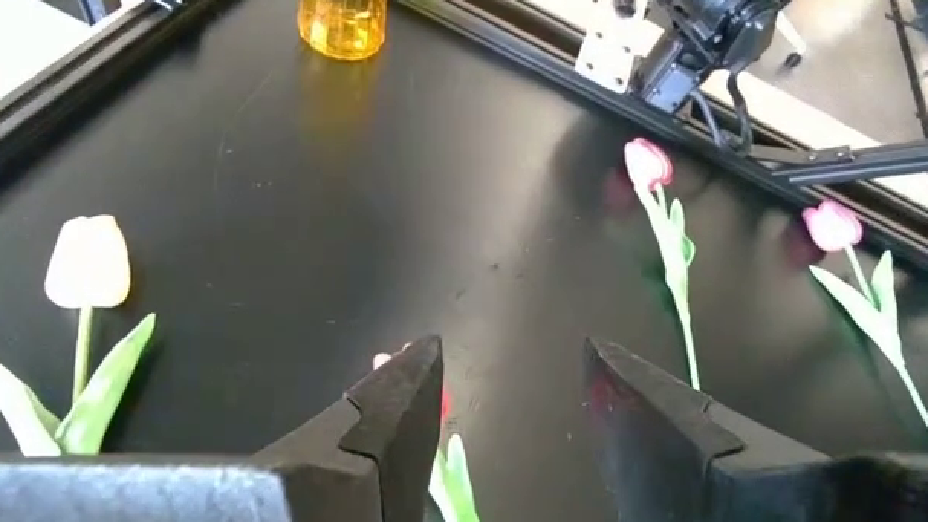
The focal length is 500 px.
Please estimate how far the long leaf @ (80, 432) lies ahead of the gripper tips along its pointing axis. 80 mm.
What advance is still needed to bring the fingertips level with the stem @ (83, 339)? Looks like 114 mm.
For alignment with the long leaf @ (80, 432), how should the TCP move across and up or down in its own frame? Move the gripper 181 mm to the left and 82 mm down.
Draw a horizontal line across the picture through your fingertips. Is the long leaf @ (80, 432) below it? Yes.
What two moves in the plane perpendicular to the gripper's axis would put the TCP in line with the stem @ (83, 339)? In gripper coordinates, pointing the fingers straight at the stem @ (83, 339) calls for a shift of 198 mm to the left and 54 mm down.
